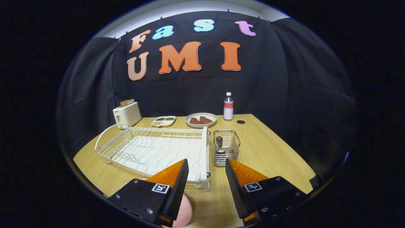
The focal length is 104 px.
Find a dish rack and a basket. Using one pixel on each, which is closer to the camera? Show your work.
Dish rack: at (152, 149), depth ≈ 34.7 cm
Basket: at (226, 147), depth ≈ 23.9 cm
Compare the depths: 23.9 < 34.7
Closer to the camera: basket
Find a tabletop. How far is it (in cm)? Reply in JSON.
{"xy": [272, 149], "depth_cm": 31.5}
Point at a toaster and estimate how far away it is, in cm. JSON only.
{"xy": [126, 115], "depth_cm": 50.0}
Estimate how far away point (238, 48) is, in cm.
57.8
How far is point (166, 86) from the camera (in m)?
0.713
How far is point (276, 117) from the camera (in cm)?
72.3
